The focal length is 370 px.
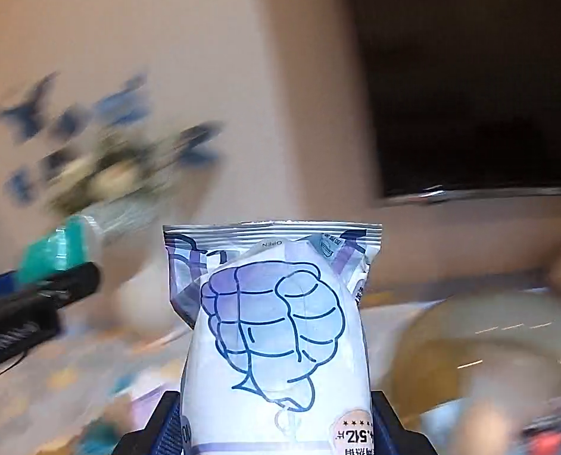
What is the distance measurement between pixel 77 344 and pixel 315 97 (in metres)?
0.525

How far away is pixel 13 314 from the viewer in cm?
11.3

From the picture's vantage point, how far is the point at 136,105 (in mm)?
452

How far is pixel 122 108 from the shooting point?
442mm

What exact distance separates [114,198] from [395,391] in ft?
1.229

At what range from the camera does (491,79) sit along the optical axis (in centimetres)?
32.4

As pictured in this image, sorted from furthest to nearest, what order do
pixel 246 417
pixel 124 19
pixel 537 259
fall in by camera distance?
pixel 537 259 > pixel 124 19 > pixel 246 417

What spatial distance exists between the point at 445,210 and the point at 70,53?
58.3 centimetres

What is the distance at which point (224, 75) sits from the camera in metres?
0.448

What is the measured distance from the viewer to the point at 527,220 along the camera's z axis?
1.529 ft

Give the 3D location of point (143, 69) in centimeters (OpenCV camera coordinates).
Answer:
(-18.0, -22.5, 44.7)

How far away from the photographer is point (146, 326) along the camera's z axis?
1.549 ft

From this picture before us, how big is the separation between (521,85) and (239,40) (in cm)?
33.5

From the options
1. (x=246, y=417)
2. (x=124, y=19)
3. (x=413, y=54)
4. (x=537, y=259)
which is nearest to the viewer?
(x=246, y=417)

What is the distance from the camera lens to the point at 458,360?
0.315 m

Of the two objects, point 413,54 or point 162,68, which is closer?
point 413,54

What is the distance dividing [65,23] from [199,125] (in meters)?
0.279

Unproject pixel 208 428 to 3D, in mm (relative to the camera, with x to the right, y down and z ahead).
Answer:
(-18, 50, 81)

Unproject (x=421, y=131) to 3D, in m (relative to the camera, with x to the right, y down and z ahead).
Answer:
(0.144, -0.105, 0.355)

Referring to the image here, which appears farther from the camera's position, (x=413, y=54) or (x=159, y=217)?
(x=159, y=217)

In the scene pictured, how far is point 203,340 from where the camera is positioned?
0.101 meters

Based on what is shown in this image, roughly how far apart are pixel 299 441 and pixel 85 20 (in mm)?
572

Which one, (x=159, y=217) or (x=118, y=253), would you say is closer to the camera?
(x=118, y=253)
